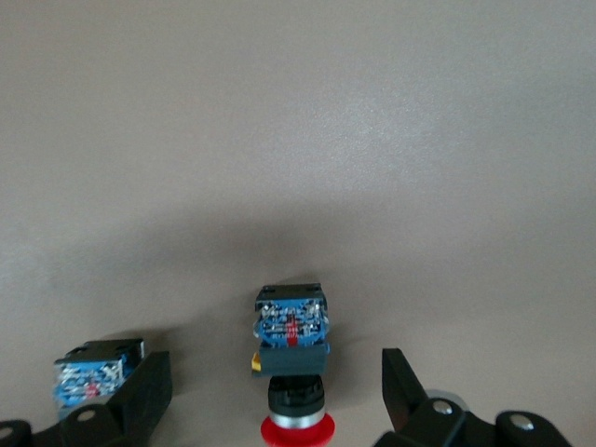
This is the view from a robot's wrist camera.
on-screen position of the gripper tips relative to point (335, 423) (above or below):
Above
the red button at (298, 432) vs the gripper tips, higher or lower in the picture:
Lower
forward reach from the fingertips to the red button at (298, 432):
1.1 centimetres
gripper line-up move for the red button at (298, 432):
Right 1.0 centimetres and down 4.7 centimetres
